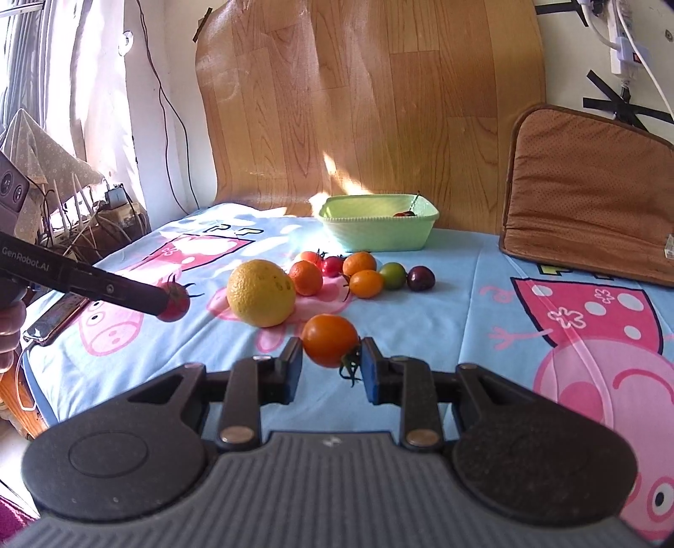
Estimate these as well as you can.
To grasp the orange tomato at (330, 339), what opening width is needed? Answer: 1.0 inches
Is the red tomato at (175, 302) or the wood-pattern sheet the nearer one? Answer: The red tomato
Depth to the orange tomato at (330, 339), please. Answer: 5.5 inches
